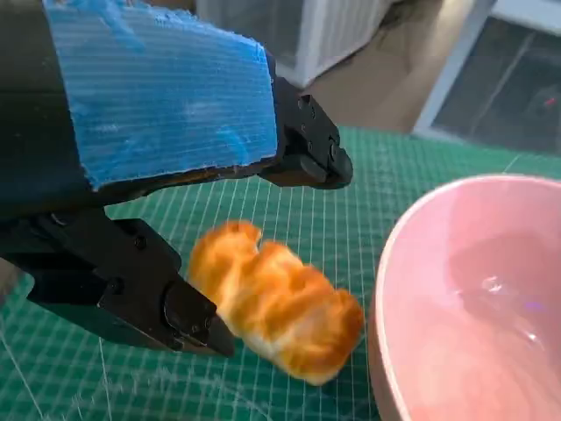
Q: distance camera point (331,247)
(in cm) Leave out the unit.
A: 27.0
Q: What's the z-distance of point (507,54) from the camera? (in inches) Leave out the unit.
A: 39.5
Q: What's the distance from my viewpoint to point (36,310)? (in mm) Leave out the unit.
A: 217
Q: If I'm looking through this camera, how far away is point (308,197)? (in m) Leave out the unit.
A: 0.301
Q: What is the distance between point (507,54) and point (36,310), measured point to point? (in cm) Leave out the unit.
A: 125.7
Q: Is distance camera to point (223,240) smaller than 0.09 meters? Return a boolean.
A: False
